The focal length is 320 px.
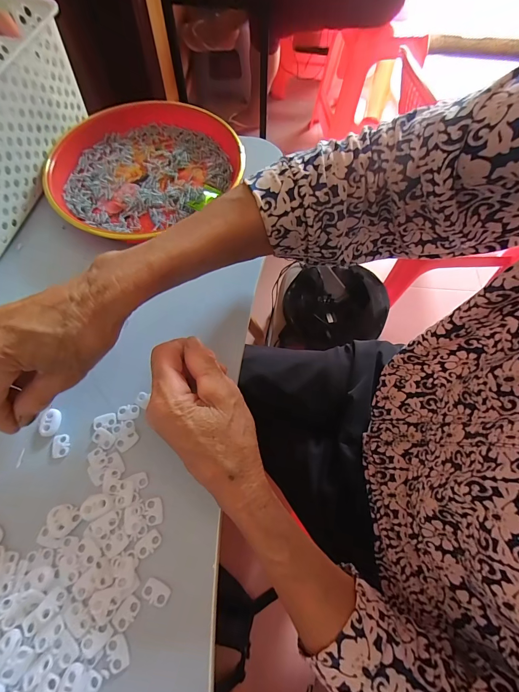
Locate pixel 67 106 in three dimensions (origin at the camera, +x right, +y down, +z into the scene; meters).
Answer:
(-0.233, -0.290, 0.390)

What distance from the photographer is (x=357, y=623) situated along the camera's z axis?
0.21 metres

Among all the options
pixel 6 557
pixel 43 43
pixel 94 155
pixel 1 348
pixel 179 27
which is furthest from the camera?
pixel 179 27

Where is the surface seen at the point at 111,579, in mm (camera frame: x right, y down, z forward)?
(-100, 158, 218)

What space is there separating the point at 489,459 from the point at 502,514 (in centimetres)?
3.3

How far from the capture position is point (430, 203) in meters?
0.22

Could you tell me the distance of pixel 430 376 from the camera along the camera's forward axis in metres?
0.32

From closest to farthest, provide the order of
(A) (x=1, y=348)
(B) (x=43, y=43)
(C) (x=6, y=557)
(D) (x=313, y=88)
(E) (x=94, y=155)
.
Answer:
(A) (x=1, y=348)
(C) (x=6, y=557)
(B) (x=43, y=43)
(E) (x=94, y=155)
(D) (x=313, y=88)

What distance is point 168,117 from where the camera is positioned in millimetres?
425

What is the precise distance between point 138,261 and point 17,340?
3.41 inches

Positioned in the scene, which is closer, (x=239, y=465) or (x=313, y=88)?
(x=239, y=465)

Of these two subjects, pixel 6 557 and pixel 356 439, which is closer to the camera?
pixel 6 557

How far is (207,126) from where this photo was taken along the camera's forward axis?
416 mm

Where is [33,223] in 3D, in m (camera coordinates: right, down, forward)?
(-0.255, -0.138, 0.364)

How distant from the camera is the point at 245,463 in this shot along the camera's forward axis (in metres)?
0.21

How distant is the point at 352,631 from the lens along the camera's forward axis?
0.20 m

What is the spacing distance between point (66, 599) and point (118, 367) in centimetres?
16.6

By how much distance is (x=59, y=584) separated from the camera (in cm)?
21.7

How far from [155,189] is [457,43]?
8.548 ft

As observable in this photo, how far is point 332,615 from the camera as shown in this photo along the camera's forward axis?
208 millimetres

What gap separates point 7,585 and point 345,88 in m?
1.75

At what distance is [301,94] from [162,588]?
2373 mm
